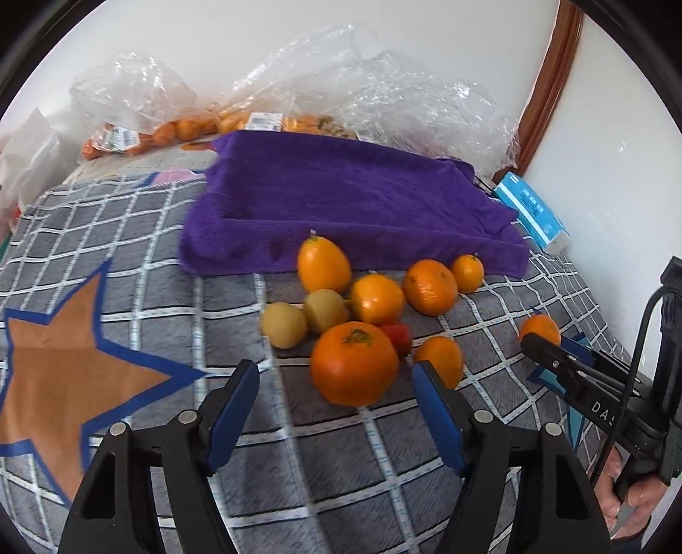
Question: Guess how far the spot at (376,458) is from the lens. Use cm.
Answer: About 10.9 centimeters from the camera.

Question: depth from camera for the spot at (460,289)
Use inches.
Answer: About 8.1 inches.

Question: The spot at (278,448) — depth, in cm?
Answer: 10.2 centimeters, roughly.

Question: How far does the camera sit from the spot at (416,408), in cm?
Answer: It's roughly 13.3 centimeters from the lens.

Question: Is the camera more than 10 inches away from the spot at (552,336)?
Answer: no

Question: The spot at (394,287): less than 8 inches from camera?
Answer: yes

